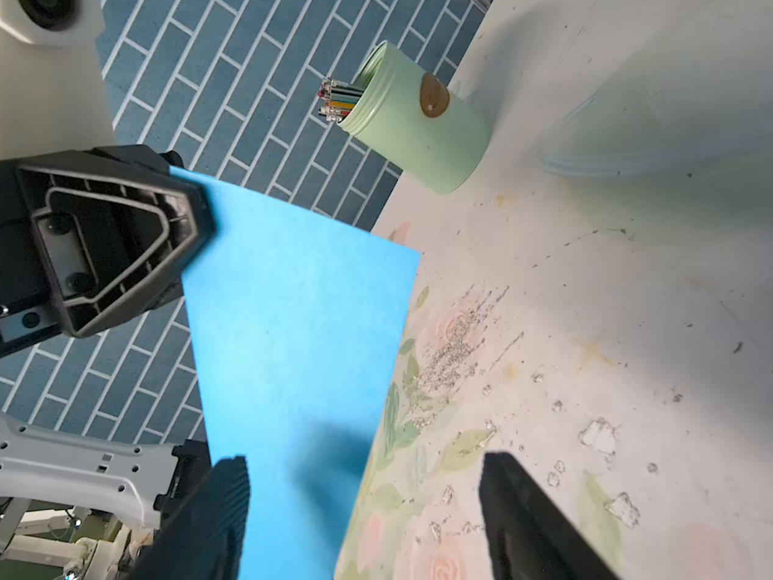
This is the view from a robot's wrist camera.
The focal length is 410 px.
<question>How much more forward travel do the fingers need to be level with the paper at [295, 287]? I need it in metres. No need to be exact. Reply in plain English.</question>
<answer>Projected onto the approach axis, the distance from the fingertips to the paper at [295, 287] comes to 0.04 m.</answer>
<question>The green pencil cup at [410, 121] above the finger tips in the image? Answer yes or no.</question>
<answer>Yes.</answer>
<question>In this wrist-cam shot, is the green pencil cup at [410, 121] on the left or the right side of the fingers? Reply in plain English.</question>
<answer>The green pencil cup at [410, 121] is positioned to the gripper's right.</answer>
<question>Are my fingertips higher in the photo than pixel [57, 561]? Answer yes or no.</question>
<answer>Yes.</answer>
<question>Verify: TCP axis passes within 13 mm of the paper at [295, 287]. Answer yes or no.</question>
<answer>No</answer>
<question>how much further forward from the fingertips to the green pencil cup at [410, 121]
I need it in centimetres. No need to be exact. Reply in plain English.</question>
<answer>Looking down the gripper's axis, the fingertips are behind the green pencil cup at [410, 121] by 40 cm.</answer>
